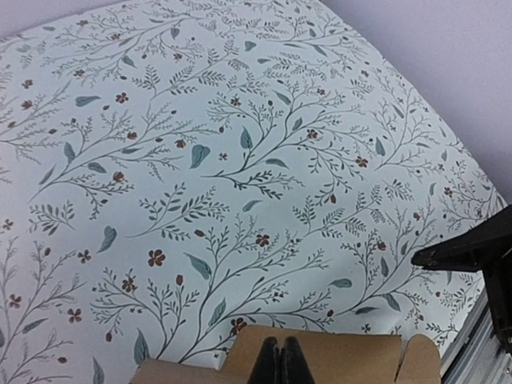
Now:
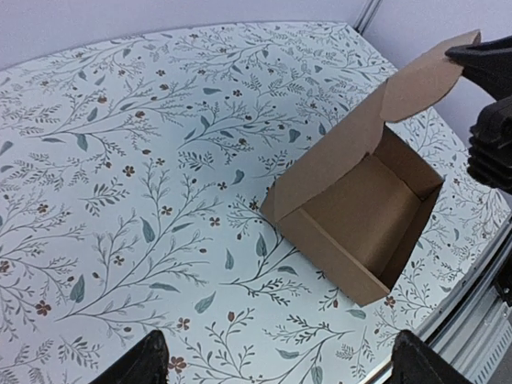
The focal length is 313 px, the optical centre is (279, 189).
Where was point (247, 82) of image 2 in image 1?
[139, 78]
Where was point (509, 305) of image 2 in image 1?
[511, 356]
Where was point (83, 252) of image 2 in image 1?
out of view
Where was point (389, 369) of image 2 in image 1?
out of view
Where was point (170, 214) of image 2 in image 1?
[19, 307]
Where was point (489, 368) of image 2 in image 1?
out of view
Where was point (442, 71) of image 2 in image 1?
moved
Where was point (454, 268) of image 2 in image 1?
[444, 328]
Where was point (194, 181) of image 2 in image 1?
[47, 251]
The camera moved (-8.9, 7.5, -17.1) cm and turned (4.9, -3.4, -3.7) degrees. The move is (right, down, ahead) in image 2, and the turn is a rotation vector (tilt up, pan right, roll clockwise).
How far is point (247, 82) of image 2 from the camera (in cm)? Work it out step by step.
Match in image 1: (139, 78)
Lens distortion: too large to triangulate
Estimated depth ≈ 54.6 cm
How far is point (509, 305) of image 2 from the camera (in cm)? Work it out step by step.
Match in image 1: (511, 356)
Lens distortion: too large to triangulate
Estimated depth ≈ 45.4 cm
